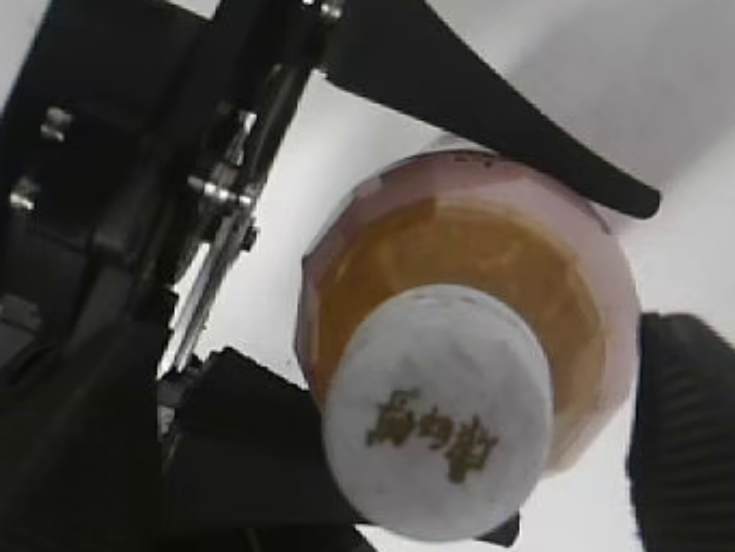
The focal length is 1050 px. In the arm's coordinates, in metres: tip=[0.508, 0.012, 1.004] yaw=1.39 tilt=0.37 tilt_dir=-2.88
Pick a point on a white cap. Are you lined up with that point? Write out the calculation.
White cap: pixel (438, 395)
Going straight down, the gripper lands at: (413, 367)
Gap right in the picture ≈ 0.004 m
Gap up in the picture ≈ -0.003 m
Picture right, in the arm's axes = (cos(yaw), sin(yaw)) = (cos(1.39), sin(1.39)) = (0.180, 0.984)
Picture up, in the arm's axes = (-sin(yaw), cos(yaw)) = (-0.984, 0.180)
Move = gap right × picture right + gap up × picture up = 0.004 × (0.180, 0.984) + (-0.003) × (-0.984, 0.180) = (0.004, 0.003) m
Goal = tip + move = (0.508, 0.012) + (0.004, 0.003) = (0.512, 0.015) m
Distance to move = √(0.004² + 0.003²) = 0.005 m
Lined up (within 0.02 m)? 0.005 < 0.02, so yes
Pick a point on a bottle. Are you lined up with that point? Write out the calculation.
Bottle: pixel (468, 305)
Going straight down, the gripper lands at: (413, 367)
Gap right in the picture ≈ 0.006 m
Gap up in the picture ≈ 0.006 m
Picture right, in the arm's axes = (cos(yaw), sin(yaw)) = (cos(1.39), sin(1.39)) = (0.180, 0.984)
Picture up, in the arm's axes = (-sin(yaw), cos(yaw)) = (-0.984, 0.180)
Move = gap right × picture right + gap up × picture up = 0.006 × (0.180, 0.984) + 0.006 × (-0.984, 0.180) = (-0.005, 0.007) m
Goal = tip + move = (0.508, 0.012) + (-0.005, 0.007) = (0.503, 0.019) m
Distance to move = √((-0.005)² + 0.007²) = 0.009 m
Lined up (within 0.02 m)? 0.009 < 0.02, so yes
